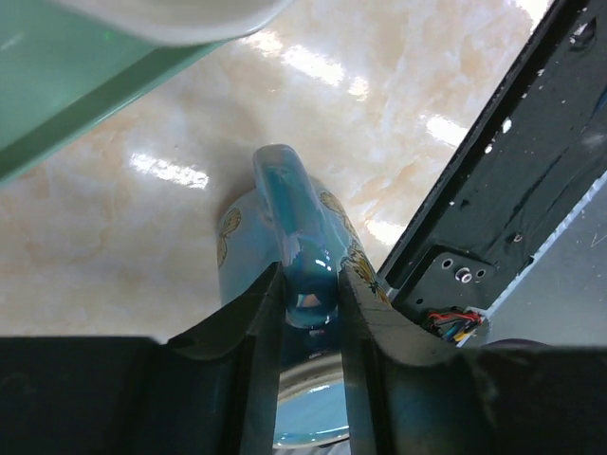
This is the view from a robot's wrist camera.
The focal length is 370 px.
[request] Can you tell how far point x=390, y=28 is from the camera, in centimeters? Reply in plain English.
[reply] Somewhere near 19.7 cm.
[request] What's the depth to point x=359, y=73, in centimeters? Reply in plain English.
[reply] That's 20.5 cm.
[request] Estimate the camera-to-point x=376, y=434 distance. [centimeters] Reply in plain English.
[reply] The camera is 6.7 cm from point x=376, y=434.
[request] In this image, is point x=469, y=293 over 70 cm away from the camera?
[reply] no
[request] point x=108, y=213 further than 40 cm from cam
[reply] no
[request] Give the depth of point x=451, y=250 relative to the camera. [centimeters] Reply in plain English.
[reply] Point x=451, y=250 sits about 29.5 cm away.
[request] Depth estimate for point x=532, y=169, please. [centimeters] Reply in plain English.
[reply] Around 27.2 cm.
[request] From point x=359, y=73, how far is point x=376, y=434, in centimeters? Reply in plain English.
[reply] Estimated: 18.6 cm.
